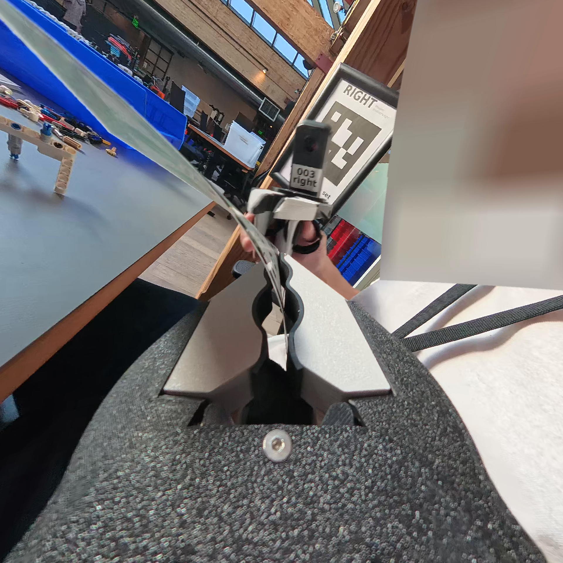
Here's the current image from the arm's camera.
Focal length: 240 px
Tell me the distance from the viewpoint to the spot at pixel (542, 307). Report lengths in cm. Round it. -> 15 cm
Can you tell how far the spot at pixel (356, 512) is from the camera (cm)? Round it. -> 4 cm
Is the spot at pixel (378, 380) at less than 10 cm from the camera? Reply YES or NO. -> YES
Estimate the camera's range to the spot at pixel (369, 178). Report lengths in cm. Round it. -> 327 cm
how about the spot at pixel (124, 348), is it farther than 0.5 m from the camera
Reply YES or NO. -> NO
